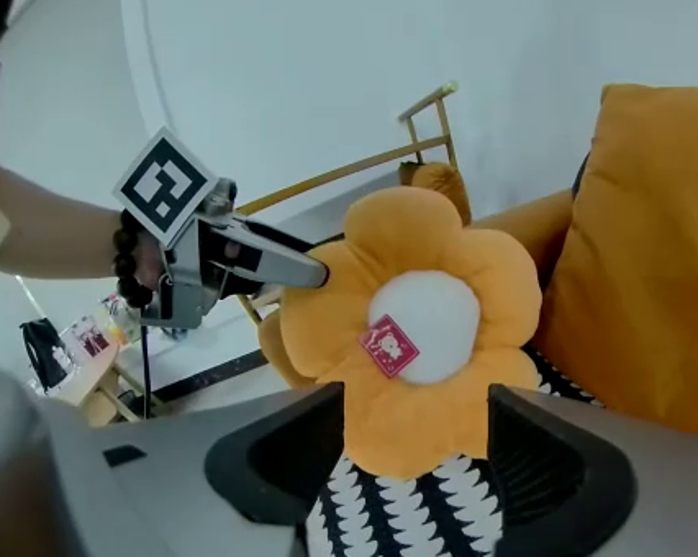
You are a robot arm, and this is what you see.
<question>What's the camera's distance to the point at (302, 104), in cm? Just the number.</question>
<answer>71.2</answer>
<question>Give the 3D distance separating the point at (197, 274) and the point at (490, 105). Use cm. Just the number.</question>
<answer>72.6</answer>
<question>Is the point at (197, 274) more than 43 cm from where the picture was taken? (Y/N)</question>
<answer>N.</answer>
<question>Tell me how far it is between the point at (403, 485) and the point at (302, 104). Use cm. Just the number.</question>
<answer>94.0</answer>
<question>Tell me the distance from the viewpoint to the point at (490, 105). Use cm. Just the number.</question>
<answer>49.4</answer>
